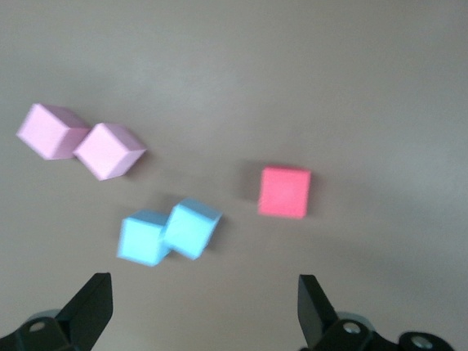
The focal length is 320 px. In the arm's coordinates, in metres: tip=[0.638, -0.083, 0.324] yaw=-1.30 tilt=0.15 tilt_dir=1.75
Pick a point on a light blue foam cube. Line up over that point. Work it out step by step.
Light blue foam cube: at (192, 222)
Going straight down, the gripper lands at: (250, 196)
Error right in the picture ≈ -0.079 m
Error up in the picture ≈ -0.028 m
Picture right, in the arm's axes = (cos(yaw), sin(yaw)) = (cos(-1.30), sin(-1.30)) = (0.267, -0.964)
Picture up, in the arm's axes = (-sin(yaw), cos(yaw)) = (0.964, 0.267)
Move = error right × picture right + error up × picture up = -0.079 × (0.267, -0.964) + (-0.028) × (0.964, 0.267) = (-0.048, 0.069) m
Goal = tip + move = (0.638, -0.083) + (-0.048, 0.069) = (0.590, -0.014) m
Distance to move = √((-0.048)² + 0.069²) = 0.084 m
Already lined up (within 0.02 m)? 0.084 ≥ 0.02, so no
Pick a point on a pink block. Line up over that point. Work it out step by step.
Pink block: at (52, 130)
Going straight down, the gripper lands at: (250, 196)
Error right in the picture ≈ -0.289 m
Error up in the picture ≈ 0.107 m
Picture right, in the arm's axes = (cos(yaw), sin(yaw)) = (cos(-1.30), sin(-1.30)) = (0.267, -0.964)
Picture up, in the arm's axes = (-sin(yaw), cos(yaw)) = (0.964, 0.267)
Move = error right × picture right + error up × picture up = -0.289 × (0.267, -0.964) + 0.107 × (0.964, 0.267) = (0.026, 0.307) m
Goal = tip + move = (0.638, -0.083) + (0.026, 0.307) = (0.664, 0.224) m
Distance to move = √(0.026² + 0.307²) = 0.308 m
Already lined up (within 0.02 m)? 0.308 ≥ 0.02, so no
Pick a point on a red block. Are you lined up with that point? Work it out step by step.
Red block: at (284, 189)
Going straight down, the gripper lands at: (250, 196)
Error right in the picture ≈ 0.049 m
Error up in the picture ≈ 0.020 m
Picture right, in the arm's axes = (cos(yaw), sin(yaw)) = (cos(-1.30), sin(-1.30)) = (0.267, -0.964)
Picture up, in the arm's axes = (-sin(yaw), cos(yaw)) = (0.964, 0.267)
Move = error right × picture right + error up × picture up = 0.049 × (0.267, -0.964) + 0.020 × (0.964, 0.267) = (0.032, -0.042) m
Goal = tip + move = (0.638, -0.083) + (0.032, -0.042) = (0.670, -0.125) m
Distance to move = √(0.032² + (-0.042)²) = 0.053 m
Lined up (within 0.02 m)? 0.053 ≥ 0.02, so no
